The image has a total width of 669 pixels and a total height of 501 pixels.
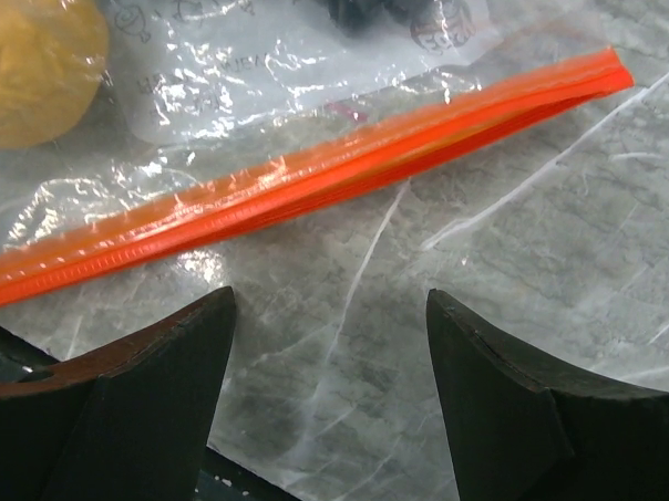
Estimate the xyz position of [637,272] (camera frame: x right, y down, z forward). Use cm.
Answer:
(11.3, 0.8, 15.8)

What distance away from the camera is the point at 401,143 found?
0.14 m

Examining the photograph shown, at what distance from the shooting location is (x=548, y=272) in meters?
0.16

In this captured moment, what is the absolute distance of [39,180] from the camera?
0.15m

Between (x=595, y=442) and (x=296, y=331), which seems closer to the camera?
(x=595, y=442)

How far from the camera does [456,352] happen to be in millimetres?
109

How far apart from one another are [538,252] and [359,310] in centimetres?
6.9

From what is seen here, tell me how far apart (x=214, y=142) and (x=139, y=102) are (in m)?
0.03

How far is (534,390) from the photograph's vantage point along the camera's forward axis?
0.219 ft

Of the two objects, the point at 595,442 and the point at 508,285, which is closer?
the point at 595,442

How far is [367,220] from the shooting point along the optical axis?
15.6 cm

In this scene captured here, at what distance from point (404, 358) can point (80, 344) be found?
4.61 inches

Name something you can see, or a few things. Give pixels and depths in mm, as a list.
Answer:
- red-orange zip strip [314, 173]: 148 mm

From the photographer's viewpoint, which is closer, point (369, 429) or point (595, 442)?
point (595, 442)

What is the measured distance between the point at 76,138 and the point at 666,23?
0.704 ft

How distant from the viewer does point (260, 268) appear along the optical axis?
156mm

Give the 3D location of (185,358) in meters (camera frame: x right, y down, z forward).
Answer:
(-0.036, 0.026, 0.106)

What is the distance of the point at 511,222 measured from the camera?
15.6 centimetres
